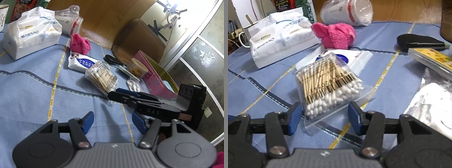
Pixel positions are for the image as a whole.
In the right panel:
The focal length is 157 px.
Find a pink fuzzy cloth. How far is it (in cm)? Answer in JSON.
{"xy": [335, 35], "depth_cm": 27.1}
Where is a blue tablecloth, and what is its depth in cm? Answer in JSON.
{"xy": [265, 89], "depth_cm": 25.4}
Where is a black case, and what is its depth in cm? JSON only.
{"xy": [419, 42], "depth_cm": 21.7}
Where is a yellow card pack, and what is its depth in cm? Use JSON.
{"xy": [439, 64], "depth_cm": 14.4}
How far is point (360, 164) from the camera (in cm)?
4.7
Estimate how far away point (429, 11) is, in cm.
33.1
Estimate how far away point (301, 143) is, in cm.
14.8
